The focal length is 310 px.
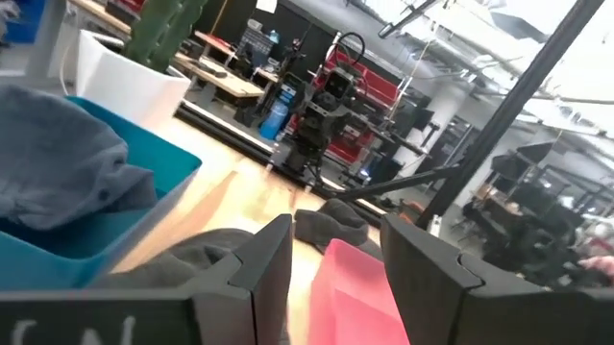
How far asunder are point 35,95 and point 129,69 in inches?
5.72

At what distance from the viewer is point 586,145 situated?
144.60 inches

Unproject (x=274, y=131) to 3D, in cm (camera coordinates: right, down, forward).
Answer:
(-36.2, -45.6, 345.1)

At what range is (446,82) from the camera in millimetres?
3919

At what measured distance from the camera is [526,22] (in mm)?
3161

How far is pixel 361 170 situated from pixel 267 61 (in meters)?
1.666

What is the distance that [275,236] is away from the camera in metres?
0.086

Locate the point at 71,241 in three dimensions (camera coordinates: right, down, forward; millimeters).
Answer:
(-215, 63, 282)

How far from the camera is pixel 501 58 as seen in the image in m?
3.759

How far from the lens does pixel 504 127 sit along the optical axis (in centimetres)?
71.9

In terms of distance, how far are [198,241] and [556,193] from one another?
4658 mm

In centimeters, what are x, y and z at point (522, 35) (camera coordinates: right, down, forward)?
(230.7, -147.5, 329.6)

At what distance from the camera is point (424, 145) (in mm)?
3786

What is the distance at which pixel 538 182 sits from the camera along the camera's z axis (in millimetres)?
3807

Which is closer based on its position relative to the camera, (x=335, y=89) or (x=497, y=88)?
(x=335, y=89)

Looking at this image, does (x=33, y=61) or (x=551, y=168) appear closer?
(x=33, y=61)

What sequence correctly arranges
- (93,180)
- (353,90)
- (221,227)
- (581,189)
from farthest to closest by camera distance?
(581,189)
(353,90)
(221,227)
(93,180)

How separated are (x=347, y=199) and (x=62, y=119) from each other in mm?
651

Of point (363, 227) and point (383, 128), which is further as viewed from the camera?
point (383, 128)

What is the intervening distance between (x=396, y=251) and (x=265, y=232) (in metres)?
0.038

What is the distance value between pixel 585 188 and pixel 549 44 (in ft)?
13.542

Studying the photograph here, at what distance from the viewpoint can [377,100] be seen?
372.3 centimetres

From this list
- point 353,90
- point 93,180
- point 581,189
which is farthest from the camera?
point 581,189
